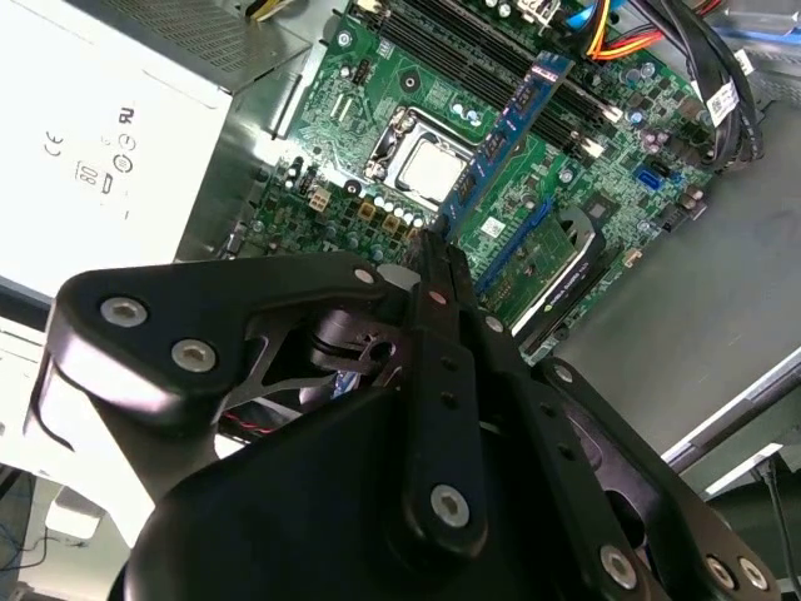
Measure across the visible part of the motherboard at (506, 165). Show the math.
True size ≈ 24.7 cm
Edge pixels: (308, 90), (673, 228)
Apparent size = √((673 − 308)² + (228 − 90)²) = 390 px
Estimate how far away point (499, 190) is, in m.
0.32
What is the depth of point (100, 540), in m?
1.81
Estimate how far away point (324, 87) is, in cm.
29.1
